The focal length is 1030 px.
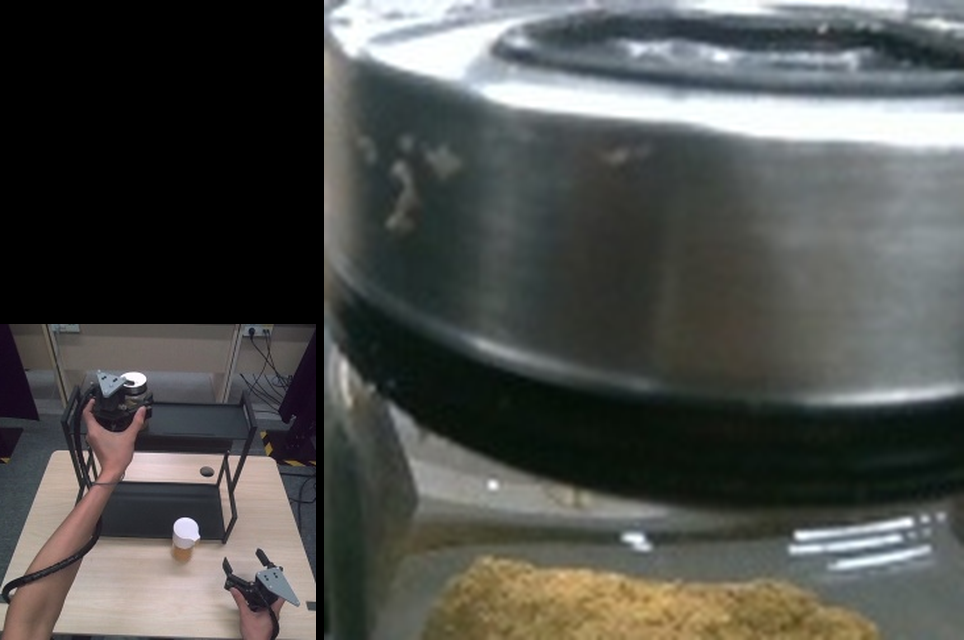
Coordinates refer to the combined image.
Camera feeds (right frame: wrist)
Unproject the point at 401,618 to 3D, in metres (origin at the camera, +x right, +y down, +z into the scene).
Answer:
(-0.017, 0.021, 0.071)

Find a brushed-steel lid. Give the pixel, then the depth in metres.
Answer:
(749, 411), 0.057 metres

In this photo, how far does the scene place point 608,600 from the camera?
0.209 ft

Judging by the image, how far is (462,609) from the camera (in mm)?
68

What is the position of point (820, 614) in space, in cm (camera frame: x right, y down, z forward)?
(1.1, 1.8, 6.4)

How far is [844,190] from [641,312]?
12 mm

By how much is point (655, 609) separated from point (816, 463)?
0.014m

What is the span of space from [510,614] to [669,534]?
12 mm

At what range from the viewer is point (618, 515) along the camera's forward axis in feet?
0.203

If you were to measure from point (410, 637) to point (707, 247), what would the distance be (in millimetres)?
37

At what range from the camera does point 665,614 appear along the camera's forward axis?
6.3 cm

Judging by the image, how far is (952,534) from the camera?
0.065 meters

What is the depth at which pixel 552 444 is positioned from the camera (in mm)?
60

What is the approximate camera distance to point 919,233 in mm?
55

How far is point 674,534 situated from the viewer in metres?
0.062
